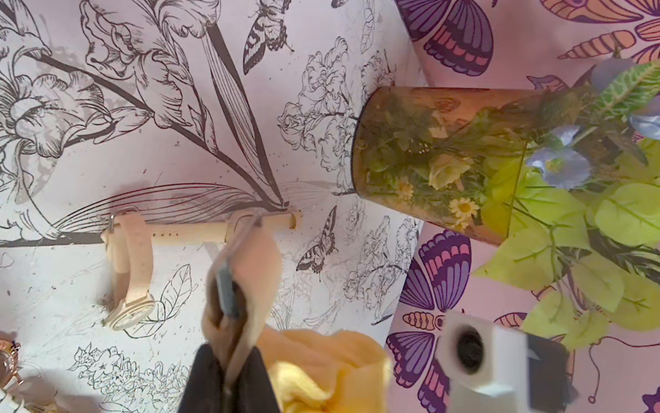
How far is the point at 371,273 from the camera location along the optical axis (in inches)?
25.05

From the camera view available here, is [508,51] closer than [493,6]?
No

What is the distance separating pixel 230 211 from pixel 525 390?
0.689 ft

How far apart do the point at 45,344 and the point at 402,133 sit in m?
0.39

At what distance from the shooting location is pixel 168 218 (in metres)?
0.26

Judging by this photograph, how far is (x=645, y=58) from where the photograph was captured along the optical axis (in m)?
0.54

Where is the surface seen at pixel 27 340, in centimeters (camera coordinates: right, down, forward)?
(-17.3, 7.5, 19.0)

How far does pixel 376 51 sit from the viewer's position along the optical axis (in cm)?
47.2

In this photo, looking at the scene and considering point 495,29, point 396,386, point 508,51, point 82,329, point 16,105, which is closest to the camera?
point 16,105

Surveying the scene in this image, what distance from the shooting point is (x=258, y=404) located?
2.99 inches

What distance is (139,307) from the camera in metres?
0.23

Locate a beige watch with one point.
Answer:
(242,273)

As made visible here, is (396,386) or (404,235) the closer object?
(404,235)

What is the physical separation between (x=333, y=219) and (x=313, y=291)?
86 millimetres

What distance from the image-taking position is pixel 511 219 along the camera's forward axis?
0.42 metres

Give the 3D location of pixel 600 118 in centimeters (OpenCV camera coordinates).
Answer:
(20.2, -6.8, 35.2)

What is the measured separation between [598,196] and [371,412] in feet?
1.13

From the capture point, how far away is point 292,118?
35.7 centimetres
